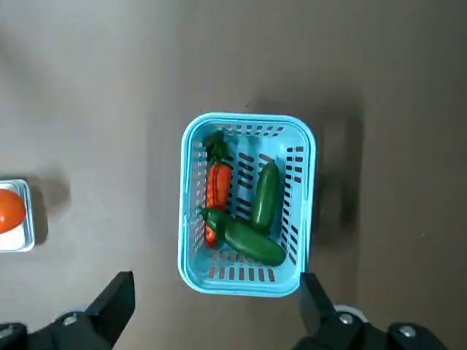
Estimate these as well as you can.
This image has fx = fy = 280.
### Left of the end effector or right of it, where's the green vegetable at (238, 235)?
Right.

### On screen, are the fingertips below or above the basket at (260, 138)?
In the image, the fingertips are below the basket at (260, 138).

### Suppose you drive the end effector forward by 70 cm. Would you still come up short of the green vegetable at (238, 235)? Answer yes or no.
No

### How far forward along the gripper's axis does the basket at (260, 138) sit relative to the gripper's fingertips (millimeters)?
Roughly 422 mm ahead of the tips.

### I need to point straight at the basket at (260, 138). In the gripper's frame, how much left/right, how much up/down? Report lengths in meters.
The sideways and vertical offset from the gripper's axis to the basket at (260, 138) is 0.058 m to the right and 0.081 m up.

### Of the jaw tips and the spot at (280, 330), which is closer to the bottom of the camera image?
The spot at (280, 330) is closer to the bottom edge than the jaw tips.

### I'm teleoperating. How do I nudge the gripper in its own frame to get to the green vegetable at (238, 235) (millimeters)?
It's 15 mm to the right, 92 mm down and 345 mm forward in the gripper's frame.

